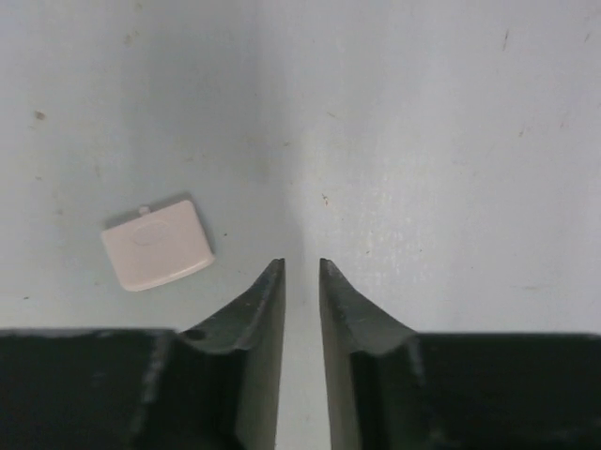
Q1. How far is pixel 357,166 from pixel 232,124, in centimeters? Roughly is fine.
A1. Roughly 7 centimeters.

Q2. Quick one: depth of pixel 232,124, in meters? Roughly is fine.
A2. Around 0.18 meters.

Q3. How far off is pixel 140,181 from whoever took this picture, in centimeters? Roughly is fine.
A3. 18 centimeters or so.

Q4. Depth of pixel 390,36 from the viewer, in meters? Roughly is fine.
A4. I'd estimate 0.18 meters.

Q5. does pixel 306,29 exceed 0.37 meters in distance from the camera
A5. No.

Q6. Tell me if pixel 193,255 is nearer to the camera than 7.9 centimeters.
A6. No.

